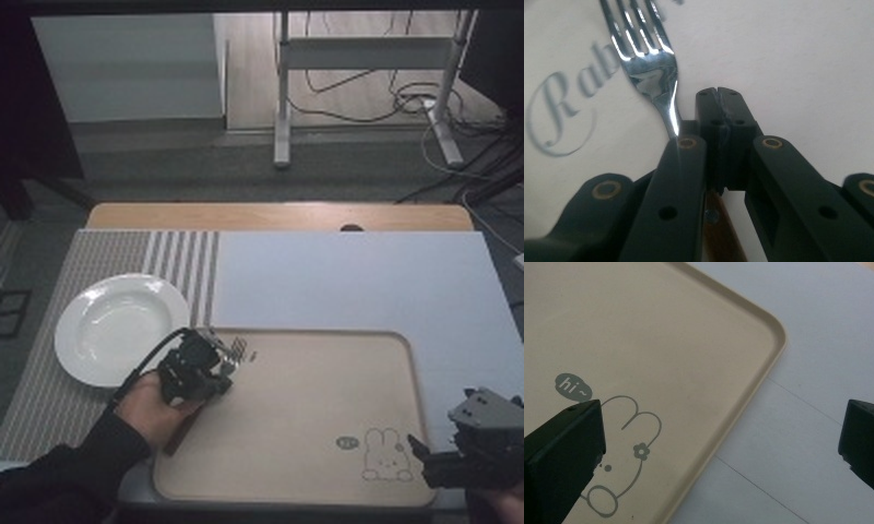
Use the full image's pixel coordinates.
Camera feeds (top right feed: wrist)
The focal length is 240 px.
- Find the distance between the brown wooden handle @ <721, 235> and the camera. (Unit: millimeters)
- around 93 millimeters
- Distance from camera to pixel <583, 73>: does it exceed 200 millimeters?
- no
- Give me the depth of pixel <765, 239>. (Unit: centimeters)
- around 7.4 centimeters
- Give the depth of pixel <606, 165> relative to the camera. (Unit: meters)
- around 0.104 meters
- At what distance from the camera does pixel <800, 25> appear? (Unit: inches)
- around 4.7 inches
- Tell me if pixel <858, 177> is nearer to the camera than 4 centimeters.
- no
